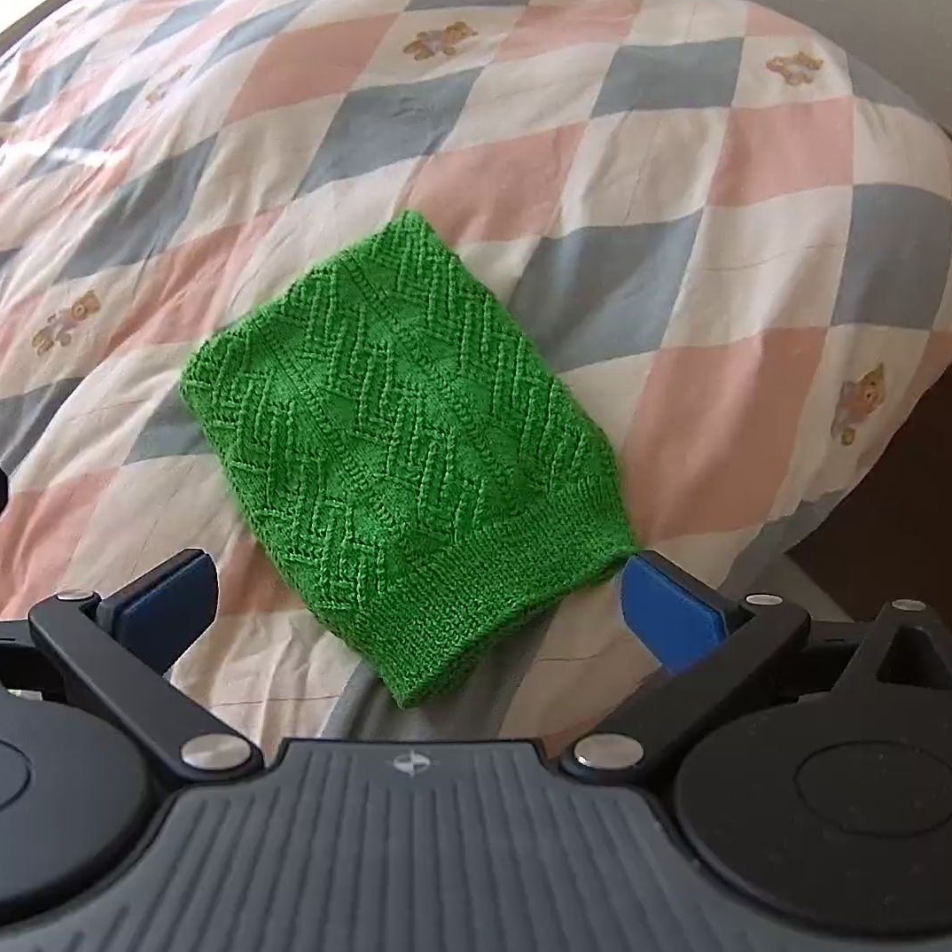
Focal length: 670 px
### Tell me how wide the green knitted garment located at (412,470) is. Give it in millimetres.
198 millimetres.

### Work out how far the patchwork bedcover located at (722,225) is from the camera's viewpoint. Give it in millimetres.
449 millimetres.

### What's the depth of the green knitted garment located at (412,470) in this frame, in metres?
0.374 metres.

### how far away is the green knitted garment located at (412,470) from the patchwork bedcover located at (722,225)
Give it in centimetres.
30.0 centimetres.

